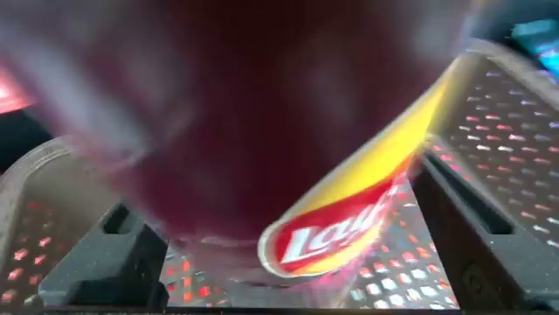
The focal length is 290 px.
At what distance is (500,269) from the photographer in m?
0.07

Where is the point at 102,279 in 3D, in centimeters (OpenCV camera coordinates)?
(-4.1, 2.8, 6.5)

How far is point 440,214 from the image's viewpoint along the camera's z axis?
9.5cm

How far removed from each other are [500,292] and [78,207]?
0.788ft

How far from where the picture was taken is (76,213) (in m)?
0.20

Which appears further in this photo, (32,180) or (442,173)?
(32,180)

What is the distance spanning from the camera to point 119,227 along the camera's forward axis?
3.24 inches

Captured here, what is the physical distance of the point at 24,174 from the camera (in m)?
0.18

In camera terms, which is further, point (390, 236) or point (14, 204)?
point (390, 236)

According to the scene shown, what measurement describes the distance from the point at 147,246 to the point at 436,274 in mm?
216

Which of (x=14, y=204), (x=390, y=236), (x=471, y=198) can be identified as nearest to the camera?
(x=471, y=198)

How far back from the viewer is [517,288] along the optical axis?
0.07 m

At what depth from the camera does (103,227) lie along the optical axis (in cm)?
7.9

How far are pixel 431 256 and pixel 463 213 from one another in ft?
0.53

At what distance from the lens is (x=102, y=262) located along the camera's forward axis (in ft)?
0.23

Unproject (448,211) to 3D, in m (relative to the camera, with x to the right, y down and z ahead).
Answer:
(0.055, 0.017, 0.091)
